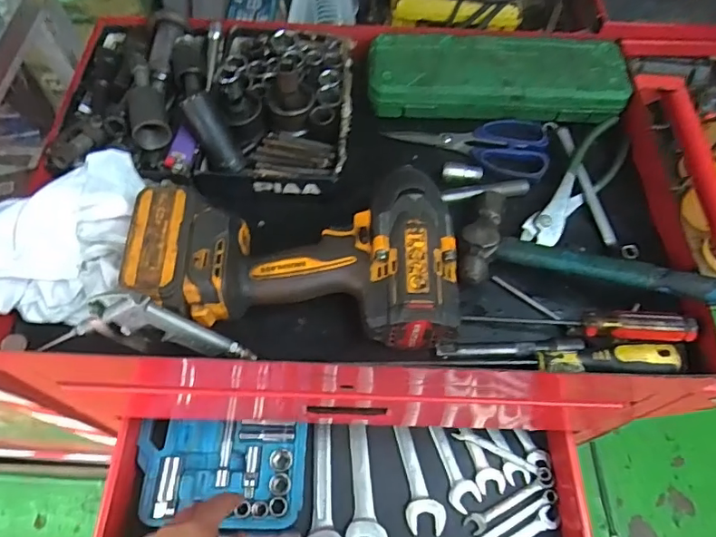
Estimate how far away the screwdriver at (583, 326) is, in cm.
44.5
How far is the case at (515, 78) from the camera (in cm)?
57.7
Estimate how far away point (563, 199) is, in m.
0.516
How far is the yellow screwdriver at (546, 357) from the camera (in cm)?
42.2
